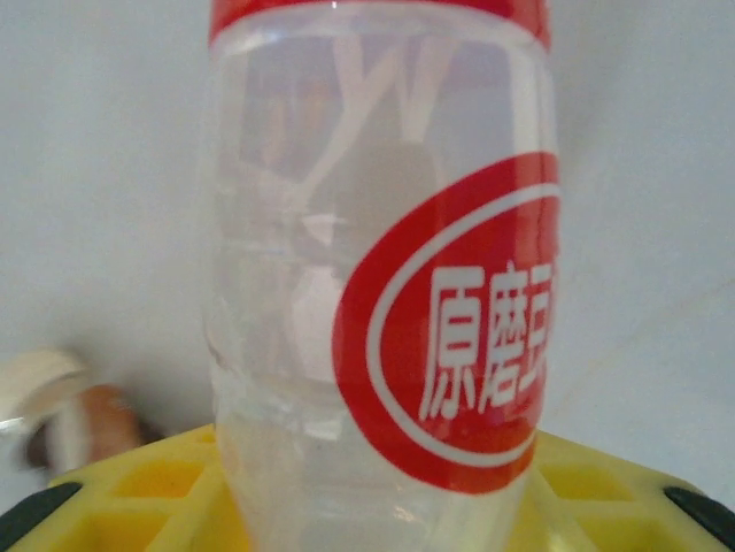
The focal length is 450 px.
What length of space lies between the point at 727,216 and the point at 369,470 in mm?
183

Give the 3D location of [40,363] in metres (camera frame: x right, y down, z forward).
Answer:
(-0.119, 0.032, 0.164)

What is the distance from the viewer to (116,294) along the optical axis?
0.183m

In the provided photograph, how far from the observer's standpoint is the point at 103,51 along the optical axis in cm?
17.4

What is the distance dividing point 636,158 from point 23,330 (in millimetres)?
254

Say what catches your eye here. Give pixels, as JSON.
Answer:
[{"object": "red-labelled clear bottle", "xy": [379, 289]}]

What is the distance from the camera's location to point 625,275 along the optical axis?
171 millimetres

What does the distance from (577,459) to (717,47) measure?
170 mm

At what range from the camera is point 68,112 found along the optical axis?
0.177 metres

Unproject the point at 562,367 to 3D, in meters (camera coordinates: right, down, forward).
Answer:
(0.077, 0.036, 0.175)

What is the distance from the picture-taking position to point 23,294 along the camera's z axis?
0.609 feet

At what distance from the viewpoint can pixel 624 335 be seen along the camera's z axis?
173mm

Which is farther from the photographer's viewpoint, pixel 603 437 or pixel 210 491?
pixel 603 437

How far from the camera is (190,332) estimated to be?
18.3 cm

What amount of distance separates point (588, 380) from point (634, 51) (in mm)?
124

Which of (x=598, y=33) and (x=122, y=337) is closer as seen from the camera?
(x=598, y=33)

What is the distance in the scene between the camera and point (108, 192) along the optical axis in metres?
0.179
